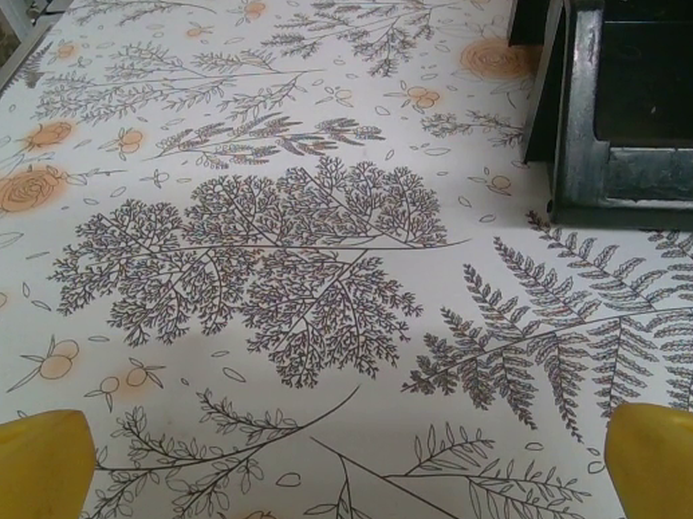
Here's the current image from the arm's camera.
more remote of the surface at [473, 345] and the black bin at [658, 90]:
the black bin at [658, 90]
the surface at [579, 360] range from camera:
16.9 cm
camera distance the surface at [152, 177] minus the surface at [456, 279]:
4.4 cm
